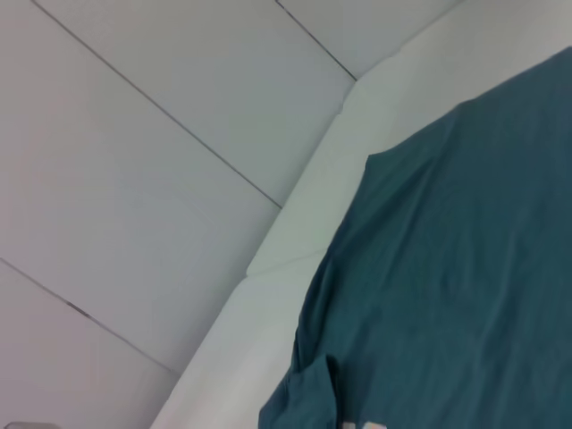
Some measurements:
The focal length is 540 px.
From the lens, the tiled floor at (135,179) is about 40in away.
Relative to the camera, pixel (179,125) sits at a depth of 42in.
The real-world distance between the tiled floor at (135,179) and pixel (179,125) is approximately 5in.
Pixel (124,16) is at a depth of 41in.
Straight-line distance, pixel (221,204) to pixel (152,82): 11in.
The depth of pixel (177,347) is 39in.
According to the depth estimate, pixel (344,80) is 49in from the camera.
